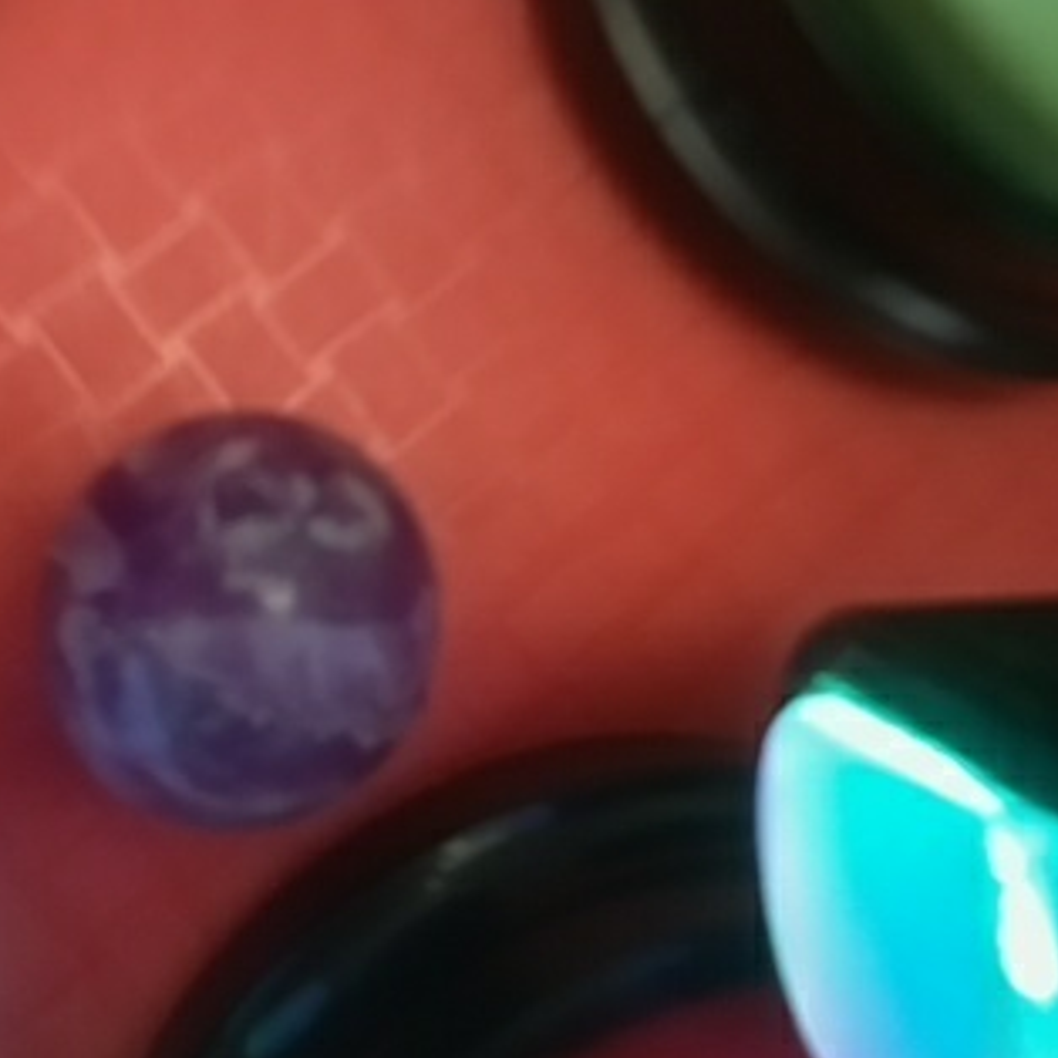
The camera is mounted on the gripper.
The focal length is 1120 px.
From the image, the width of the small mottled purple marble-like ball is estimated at 0.02 metres.
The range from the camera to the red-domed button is 0.07 metres.
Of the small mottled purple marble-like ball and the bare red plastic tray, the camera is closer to the small mottled purple marble-like ball.
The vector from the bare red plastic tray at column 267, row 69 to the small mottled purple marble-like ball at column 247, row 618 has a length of 0.05 metres.
